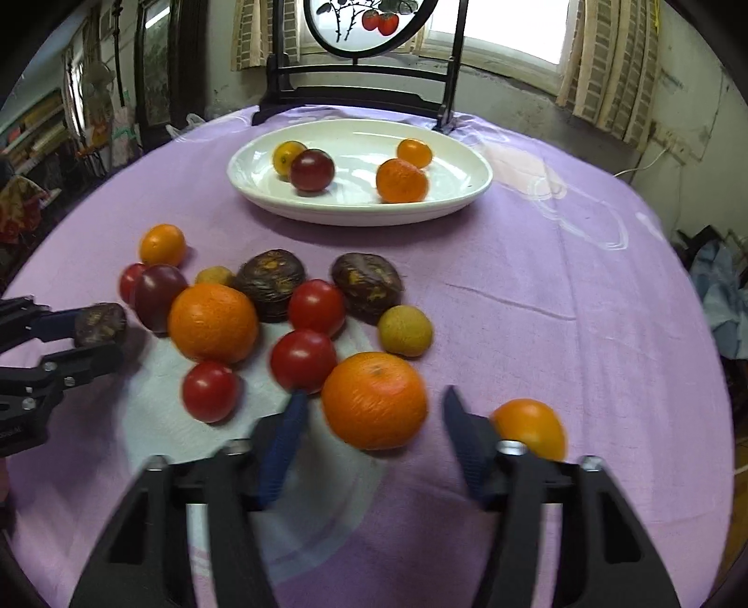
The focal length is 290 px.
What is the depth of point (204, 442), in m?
0.111
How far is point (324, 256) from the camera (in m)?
0.189
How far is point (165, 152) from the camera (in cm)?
32.2
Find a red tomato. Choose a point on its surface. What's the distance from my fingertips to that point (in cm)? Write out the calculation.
Where the fingertips would meet: at (377, 398), depth ~ 12.9 cm
Red tomato: at (303, 359), depth ~ 11.8 cm
Forward = object depth - fingertip depth = 11.8 - 12.9 = -1.1 cm
Right of the fingertips ~ -3.1 cm
Down from the fingertips ~ -2.0 cm
Distance = sqrt(forward**2 + right**2 + down**2) = sqrt((-1.1)**2 + (-3.1)**2 + (-2.0)**2) = 3.8 cm
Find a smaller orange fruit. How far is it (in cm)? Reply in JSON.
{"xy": [531, 428], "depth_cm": 9.7}
